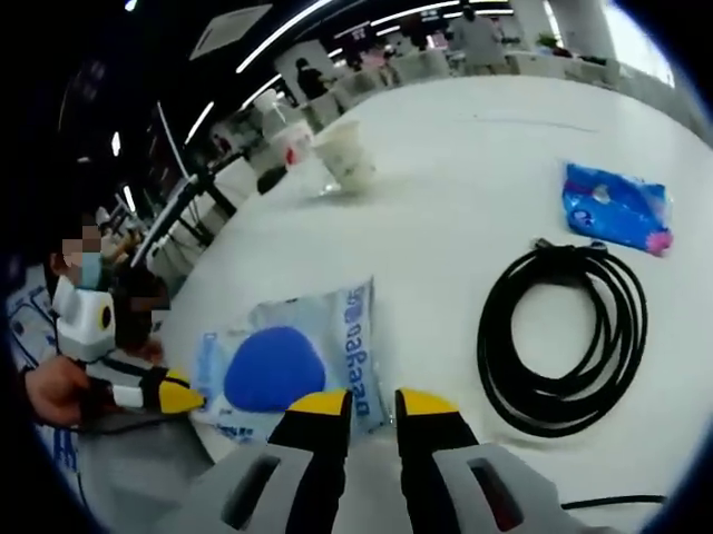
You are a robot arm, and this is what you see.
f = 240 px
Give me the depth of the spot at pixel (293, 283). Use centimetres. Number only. 24.2
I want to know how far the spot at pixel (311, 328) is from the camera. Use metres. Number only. 0.175
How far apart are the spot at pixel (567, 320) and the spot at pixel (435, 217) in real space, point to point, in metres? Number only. 0.149
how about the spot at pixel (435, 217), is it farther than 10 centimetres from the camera yes
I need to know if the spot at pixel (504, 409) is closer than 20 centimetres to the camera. yes
